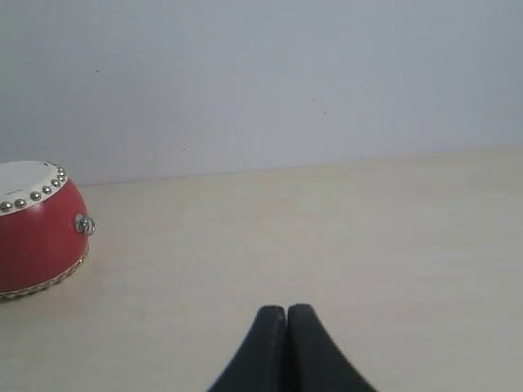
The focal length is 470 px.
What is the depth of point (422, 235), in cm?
49.6
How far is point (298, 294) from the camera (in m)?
0.43
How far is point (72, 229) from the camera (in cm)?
48.2
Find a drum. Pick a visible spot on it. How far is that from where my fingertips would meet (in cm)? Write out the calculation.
Where the fingertips would meet: pixel (284, 342), depth ~ 12.0 cm
Drum: pixel (34, 224), depth ~ 44.8 cm
Ahead = object depth - fingertip depth = 44.8 - 12.0 = 32.8 cm
Right of the fingertips ~ -23.3 cm
Down from the fingertips ~ -2.1 cm
Straight-line distance = sqrt(ahead**2 + right**2 + down**2) = sqrt(32.8**2 + (-23.3)**2 + (-2.1)**2) = 40.3 cm
